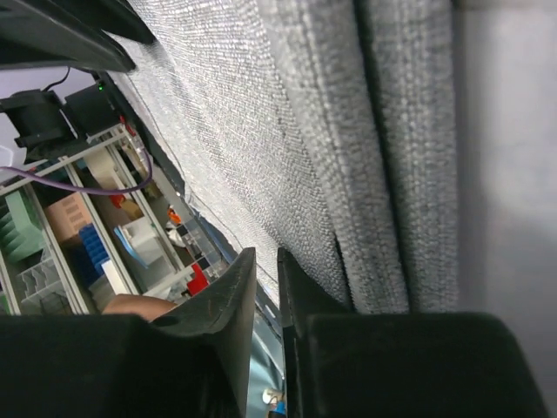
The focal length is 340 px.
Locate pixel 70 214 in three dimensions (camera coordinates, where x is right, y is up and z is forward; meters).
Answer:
(-1.526, -0.028, 2.461)

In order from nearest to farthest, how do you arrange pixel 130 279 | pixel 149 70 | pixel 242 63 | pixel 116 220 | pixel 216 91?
pixel 242 63
pixel 216 91
pixel 149 70
pixel 130 279
pixel 116 220

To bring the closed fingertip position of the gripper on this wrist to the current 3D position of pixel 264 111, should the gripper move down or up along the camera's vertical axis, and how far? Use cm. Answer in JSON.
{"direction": "up", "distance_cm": 4.5}

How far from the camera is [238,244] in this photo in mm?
262

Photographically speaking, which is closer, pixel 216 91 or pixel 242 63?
pixel 242 63

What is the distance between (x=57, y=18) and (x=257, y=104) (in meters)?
0.09

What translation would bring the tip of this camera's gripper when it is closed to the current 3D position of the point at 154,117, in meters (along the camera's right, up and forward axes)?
(-0.098, 0.096, 0.131)

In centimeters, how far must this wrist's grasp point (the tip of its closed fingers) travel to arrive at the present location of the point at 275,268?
3.4

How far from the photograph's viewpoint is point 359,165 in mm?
58

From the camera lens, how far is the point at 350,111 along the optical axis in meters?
0.05

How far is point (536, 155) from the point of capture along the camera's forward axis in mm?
37

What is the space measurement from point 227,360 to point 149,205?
99.77 inches

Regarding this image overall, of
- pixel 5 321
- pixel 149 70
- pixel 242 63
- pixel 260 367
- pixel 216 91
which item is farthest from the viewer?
pixel 260 367

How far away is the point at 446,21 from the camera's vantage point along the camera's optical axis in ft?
0.12

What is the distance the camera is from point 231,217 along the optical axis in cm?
21.7

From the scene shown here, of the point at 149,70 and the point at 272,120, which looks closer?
the point at 272,120

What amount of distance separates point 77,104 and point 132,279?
197.1 centimetres

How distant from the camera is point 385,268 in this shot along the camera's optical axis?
0.236 feet

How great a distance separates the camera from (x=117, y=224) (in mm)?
2470

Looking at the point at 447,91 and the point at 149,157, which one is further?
the point at 149,157

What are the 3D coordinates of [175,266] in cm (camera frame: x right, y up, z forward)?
(-67.6, -35.9, 218.6)

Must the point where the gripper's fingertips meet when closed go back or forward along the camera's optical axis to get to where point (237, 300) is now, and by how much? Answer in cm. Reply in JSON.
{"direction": "back", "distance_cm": 5.9}

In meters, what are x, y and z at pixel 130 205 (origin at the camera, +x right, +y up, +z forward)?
(-1.118, 0.042, 2.525)

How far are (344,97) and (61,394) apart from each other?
4.9 cm

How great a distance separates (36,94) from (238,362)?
1.670 feet

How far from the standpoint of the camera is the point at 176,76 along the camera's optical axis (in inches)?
5.75
